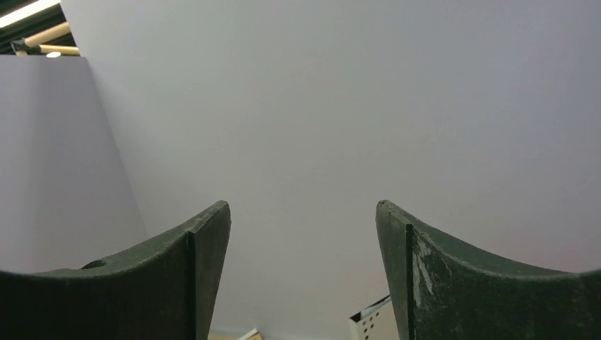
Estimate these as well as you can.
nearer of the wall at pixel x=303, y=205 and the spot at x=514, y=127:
the spot at x=514, y=127
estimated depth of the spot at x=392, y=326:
55.1 cm
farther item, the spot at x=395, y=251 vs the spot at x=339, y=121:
the spot at x=339, y=121
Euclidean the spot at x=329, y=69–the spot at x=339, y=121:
10.9 cm
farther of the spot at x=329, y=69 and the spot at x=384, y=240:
the spot at x=329, y=69
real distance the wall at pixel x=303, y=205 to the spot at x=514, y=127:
46.6 cm
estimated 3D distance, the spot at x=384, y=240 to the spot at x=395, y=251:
1.8 cm
